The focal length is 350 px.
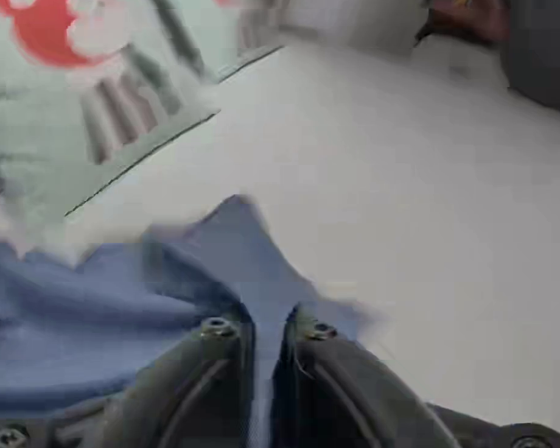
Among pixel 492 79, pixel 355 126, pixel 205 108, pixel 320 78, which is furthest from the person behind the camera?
pixel 492 79

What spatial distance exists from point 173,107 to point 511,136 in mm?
885

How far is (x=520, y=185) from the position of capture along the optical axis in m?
0.640

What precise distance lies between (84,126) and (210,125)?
271 millimetres

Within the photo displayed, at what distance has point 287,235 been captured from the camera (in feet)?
1.511

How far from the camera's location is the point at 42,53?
0.352 metres

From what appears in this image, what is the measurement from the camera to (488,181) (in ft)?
2.059

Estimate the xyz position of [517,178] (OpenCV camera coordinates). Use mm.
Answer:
(536, -83, 660)

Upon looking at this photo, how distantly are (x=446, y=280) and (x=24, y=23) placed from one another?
2.231ft

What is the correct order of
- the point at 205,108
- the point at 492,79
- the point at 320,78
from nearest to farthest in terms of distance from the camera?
the point at 205,108
the point at 320,78
the point at 492,79

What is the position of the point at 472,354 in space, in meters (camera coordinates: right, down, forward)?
(0.227, 0.165, 0.361)

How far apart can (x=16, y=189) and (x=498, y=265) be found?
26.98 inches

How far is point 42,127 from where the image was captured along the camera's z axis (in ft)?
1.187

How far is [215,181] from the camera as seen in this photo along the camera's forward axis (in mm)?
518

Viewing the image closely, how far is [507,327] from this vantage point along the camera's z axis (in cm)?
39.0

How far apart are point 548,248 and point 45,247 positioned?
30.92 inches

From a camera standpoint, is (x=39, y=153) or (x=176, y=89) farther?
(x=176, y=89)

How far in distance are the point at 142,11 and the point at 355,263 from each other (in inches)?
21.14

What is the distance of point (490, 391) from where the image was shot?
32.7 cm

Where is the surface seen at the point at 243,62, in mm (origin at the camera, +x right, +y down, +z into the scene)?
(-96, -411, 816)

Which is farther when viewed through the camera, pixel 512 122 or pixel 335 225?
pixel 512 122

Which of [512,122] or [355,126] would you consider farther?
[512,122]

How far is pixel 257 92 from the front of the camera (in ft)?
2.513
